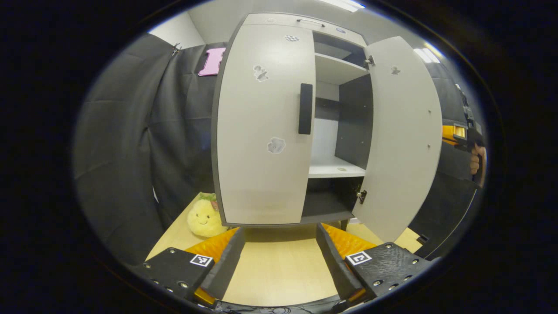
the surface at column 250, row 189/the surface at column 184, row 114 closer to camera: The surface at column 250, row 189.
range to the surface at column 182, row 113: 27.4 in.
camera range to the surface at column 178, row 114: 27.1 in.
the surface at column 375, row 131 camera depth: 15.3 in.
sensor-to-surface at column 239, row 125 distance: 13.2 in.
